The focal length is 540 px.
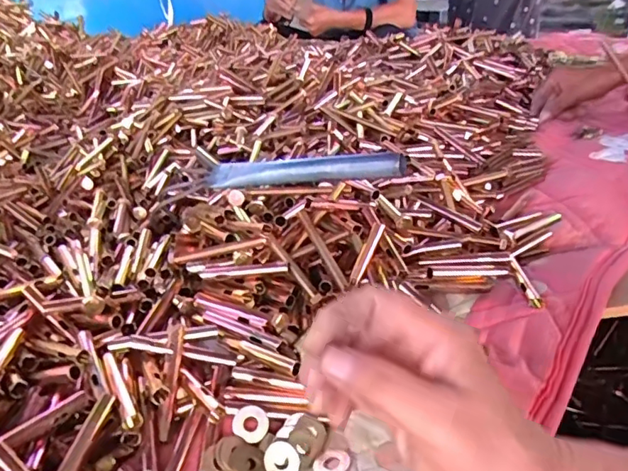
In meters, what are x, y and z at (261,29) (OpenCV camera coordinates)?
(-0.140, -0.551, 1.432)

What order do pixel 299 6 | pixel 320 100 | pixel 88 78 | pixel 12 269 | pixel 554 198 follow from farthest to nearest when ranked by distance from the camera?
pixel 299 6 > pixel 88 78 > pixel 320 100 > pixel 554 198 > pixel 12 269

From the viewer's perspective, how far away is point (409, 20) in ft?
5.84

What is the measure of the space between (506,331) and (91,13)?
1.75 meters

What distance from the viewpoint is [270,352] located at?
40.3cm

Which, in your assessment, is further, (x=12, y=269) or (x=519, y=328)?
(x=12, y=269)

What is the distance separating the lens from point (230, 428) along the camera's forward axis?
374 millimetres

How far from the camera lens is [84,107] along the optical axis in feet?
3.82

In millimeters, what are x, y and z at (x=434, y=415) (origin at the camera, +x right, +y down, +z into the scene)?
(47, 70, 209)

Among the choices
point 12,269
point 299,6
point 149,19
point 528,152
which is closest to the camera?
point 12,269

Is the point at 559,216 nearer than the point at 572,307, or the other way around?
the point at 572,307

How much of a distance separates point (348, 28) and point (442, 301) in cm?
129.9

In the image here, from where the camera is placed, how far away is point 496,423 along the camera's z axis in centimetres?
21.2

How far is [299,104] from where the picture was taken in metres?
0.90

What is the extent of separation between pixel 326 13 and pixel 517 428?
59.46 inches

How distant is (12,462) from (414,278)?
320 millimetres

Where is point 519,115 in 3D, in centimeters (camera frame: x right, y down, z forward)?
(34.6, -20.2, 90.0)

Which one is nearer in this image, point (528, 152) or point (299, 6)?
point (528, 152)

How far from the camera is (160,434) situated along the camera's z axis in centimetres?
36.6

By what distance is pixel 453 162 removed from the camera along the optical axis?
68.6cm

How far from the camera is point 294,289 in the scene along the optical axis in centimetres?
47.6

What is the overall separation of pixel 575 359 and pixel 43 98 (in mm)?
1205

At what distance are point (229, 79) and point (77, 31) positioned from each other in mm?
727
